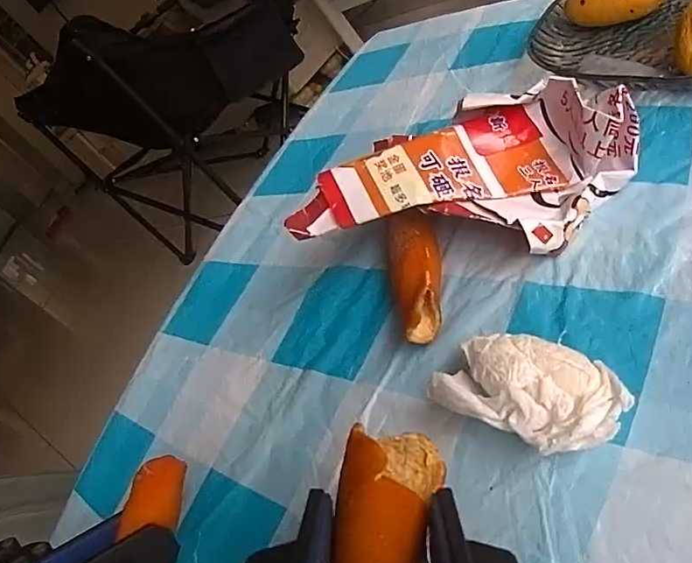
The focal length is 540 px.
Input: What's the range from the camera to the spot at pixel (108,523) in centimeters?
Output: 16.9 cm
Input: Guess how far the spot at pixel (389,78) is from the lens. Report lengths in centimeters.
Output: 37.3 cm
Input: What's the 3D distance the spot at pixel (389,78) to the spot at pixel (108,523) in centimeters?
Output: 33.3 cm
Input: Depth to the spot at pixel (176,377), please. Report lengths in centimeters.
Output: 28.4 cm
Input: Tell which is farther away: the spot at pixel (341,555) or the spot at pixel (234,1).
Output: the spot at pixel (234,1)
